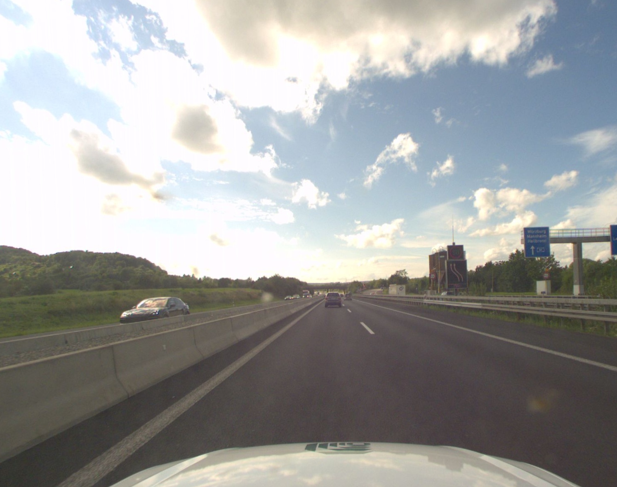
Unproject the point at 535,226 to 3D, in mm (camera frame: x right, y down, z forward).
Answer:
(26339, -1866, 45286)

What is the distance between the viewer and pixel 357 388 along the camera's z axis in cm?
618

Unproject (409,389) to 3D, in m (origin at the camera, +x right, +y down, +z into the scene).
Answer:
(1.56, 2.23, 5.85)

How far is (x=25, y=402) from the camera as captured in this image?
428 centimetres

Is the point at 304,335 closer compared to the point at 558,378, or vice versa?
the point at 558,378

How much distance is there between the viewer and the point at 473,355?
900cm

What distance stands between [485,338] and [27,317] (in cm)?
3307

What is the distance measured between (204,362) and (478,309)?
22337mm

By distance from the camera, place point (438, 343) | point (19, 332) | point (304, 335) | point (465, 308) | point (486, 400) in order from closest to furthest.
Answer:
1. point (486, 400)
2. point (438, 343)
3. point (304, 335)
4. point (19, 332)
5. point (465, 308)

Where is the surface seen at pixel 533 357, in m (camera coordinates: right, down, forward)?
(5.08, 2.52, 8.49)

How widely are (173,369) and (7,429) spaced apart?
378cm

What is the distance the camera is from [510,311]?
20.4m

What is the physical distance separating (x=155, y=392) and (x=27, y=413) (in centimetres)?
223

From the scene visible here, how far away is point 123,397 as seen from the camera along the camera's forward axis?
5742 millimetres

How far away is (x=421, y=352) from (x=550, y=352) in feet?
9.99

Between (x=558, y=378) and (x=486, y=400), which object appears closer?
(x=486, y=400)

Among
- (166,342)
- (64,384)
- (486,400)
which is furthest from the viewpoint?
(166,342)

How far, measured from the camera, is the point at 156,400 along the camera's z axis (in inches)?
226

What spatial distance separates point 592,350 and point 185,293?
7010cm

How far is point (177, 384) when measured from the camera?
6829 millimetres

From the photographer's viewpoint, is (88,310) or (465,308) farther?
(88,310)

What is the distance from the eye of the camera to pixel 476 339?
12.0 metres

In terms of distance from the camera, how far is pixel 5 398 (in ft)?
13.2
